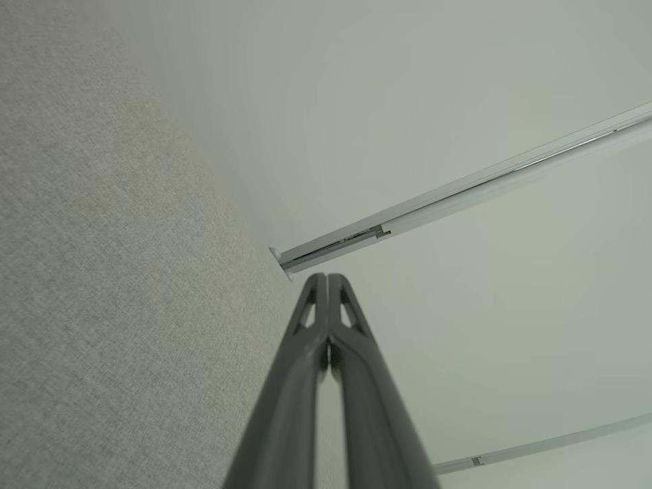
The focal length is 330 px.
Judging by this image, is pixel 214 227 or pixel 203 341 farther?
pixel 214 227

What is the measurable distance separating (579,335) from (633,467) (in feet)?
2.50

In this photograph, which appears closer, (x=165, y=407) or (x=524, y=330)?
(x=165, y=407)

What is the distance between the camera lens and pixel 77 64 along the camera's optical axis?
10.08 inches

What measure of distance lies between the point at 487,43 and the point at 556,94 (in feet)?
0.55

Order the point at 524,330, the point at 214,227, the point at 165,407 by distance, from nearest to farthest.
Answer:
the point at 165,407 → the point at 214,227 → the point at 524,330

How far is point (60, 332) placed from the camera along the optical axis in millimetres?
157

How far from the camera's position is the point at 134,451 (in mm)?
164

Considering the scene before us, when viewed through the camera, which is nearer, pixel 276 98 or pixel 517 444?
pixel 276 98

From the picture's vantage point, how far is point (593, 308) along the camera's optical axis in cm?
82.8

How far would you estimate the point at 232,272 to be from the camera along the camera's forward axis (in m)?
0.34

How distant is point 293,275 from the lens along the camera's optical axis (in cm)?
81.0

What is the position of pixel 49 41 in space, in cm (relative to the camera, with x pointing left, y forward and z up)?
(19.8, 23.7, 14.6)

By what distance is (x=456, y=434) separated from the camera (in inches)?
42.53

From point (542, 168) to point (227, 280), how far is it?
67.1cm

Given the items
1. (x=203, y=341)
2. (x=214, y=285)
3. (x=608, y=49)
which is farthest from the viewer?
(x=608, y=49)

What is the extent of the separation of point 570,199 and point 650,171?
16.9 cm

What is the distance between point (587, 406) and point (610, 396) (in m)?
0.07

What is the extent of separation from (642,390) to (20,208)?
1.48 m

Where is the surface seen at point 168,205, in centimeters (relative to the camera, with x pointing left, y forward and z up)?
(13.3, 28.2, 3.2)

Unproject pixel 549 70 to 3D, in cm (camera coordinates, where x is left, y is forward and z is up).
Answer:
(-40.3, 59.1, 31.5)

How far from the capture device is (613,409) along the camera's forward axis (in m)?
1.01

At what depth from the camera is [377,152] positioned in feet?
2.19
